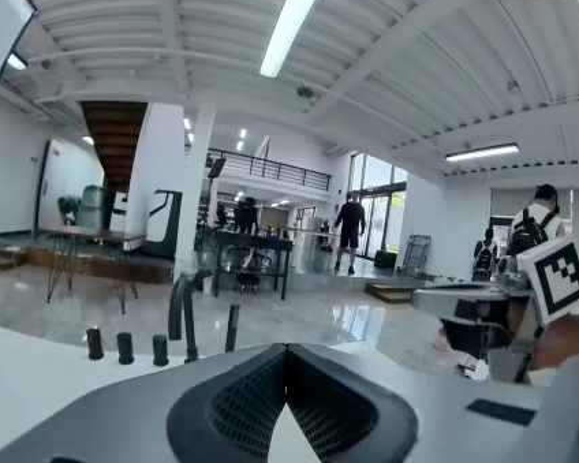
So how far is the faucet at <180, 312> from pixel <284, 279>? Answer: distance from the faucet at <180, 312> to pixel <284, 279> is roughly 2.58m
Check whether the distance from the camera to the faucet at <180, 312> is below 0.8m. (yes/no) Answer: Yes.
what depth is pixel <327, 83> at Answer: The camera sees pixel <327, 83> at a depth of 2.37m.
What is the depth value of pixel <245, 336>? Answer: Pixel <245, 336> has a depth from the camera of 1.77m.
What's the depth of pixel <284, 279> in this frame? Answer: Pixel <284, 279> has a depth from the camera of 2.88m.
